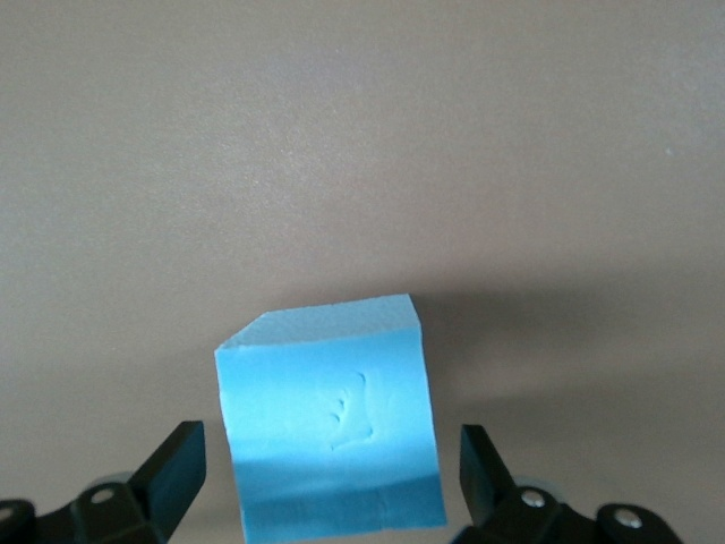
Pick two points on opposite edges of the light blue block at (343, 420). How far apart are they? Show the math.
Actual size ≈ 5.5 cm
Opposite edges: (227, 436), (431, 409)
Apparent size = √((431 − 227)² + (436 − 409)²) = 206 px
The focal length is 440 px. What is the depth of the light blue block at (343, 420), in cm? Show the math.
Depth = focal length × actual size / apparent size = 440 × 5.5 / 206 = 11.7 cm
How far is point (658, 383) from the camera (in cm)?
17.7
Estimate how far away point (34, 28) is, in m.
0.176
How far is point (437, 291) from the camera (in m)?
0.178
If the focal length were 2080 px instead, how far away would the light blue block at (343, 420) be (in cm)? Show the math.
Depth = focal length × actual size / apparent size = 2080 × 5.5 / 206 = 55.5 cm
